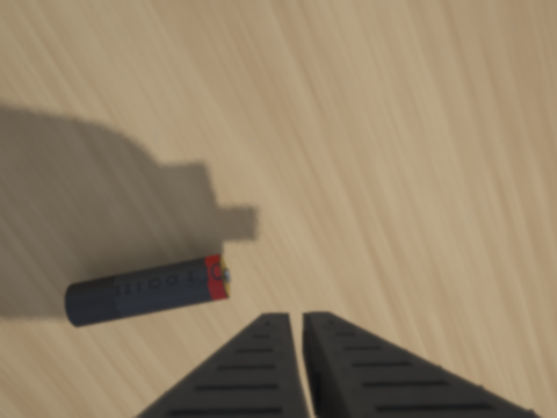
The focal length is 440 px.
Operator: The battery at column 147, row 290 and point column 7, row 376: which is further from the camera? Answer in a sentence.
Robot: Between the battery at column 147, row 290 and point column 7, row 376, the more distant from the lens is point column 7, row 376.
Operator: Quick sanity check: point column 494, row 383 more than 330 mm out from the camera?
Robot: No.
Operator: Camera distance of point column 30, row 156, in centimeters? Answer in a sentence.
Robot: Along the camera's viewing axis, point column 30, row 156 is 12.6 cm out.
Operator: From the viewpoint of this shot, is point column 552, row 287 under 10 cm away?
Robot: No.
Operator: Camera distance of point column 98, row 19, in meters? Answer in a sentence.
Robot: Point column 98, row 19 has a depth from the camera of 0.115 m.
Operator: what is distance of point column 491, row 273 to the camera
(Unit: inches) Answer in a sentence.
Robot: The range from the camera to point column 491, row 273 is 6.1 in.
